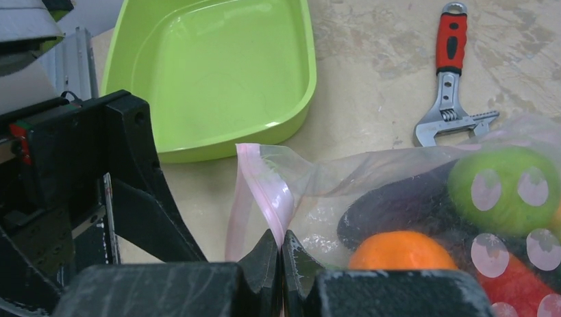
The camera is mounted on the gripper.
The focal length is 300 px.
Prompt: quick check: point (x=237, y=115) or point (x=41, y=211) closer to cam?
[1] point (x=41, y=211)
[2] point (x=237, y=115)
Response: [1] point (x=41, y=211)

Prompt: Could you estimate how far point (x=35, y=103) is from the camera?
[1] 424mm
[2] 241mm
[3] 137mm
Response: [3] 137mm

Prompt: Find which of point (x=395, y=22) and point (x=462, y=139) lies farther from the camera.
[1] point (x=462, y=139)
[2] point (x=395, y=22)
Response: [2] point (x=395, y=22)

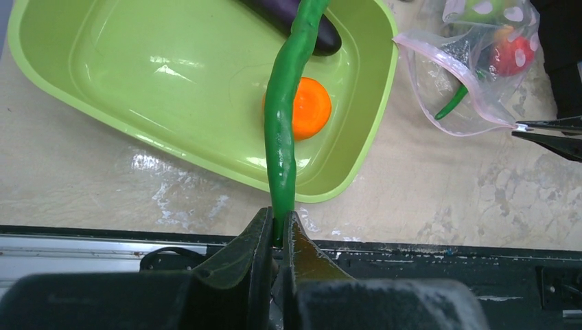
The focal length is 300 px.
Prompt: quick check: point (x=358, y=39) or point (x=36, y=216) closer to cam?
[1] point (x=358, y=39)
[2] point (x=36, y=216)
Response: [2] point (x=36, y=216)

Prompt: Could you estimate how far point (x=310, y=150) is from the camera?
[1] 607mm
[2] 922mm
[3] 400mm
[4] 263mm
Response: [3] 400mm

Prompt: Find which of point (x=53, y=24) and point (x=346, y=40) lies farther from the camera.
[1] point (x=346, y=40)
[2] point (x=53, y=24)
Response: [1] point (x=346, y=40)

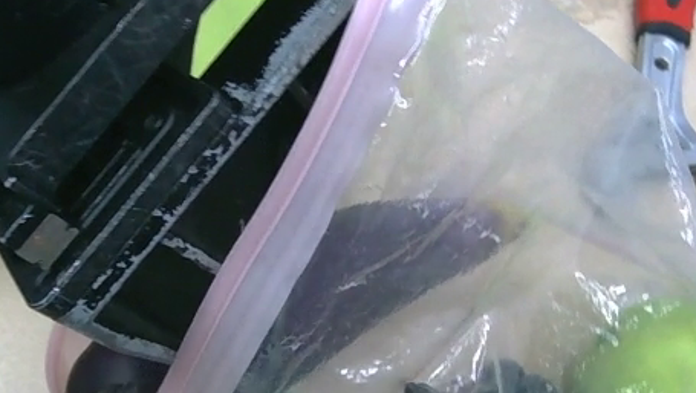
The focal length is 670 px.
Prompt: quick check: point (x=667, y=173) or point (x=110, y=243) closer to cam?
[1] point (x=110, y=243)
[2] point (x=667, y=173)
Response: [1] point (x=110, y=243)

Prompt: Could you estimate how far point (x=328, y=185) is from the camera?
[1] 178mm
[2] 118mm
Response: [2] 118mm

